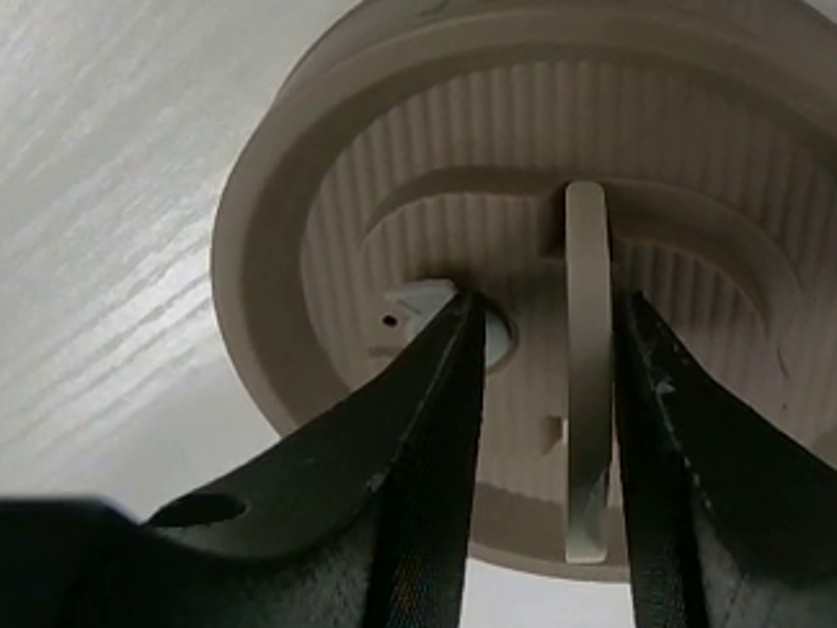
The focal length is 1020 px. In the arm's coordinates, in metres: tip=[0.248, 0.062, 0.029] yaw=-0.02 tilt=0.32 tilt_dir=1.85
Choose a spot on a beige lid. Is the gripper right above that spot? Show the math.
Beige lid: at (765, 166)
Where the gripper would land: (545, 297)
Offset right in the picture: about 0.029 m
Offset up in the picture: about 0.027 m
Picture right, in the arm's axes = (cos(yaw), sin(yaw)) = (cos(-0.02), sin(-0.02)) = (1.000, -0.020)
Picture up, in the arm's axes = (-sin(yaw), cos(yaw)) = (0.020, 1.000)
Move = offset right * picture right + offset up * picture up = 0.029 * (1.000, -0.020) + 0.027 * (0.020, 1.000) = (0.030, 0.026) m
New position = tip + move = (0.248, 0.062) + (0.030, 0.026) = (0.278, 0.088) m
Length of the move = sqrt(0.030^2 + 0.026^2) = 0.040 m
Lined up (within 0.02 m)? 0.040 >= 0.02, so no
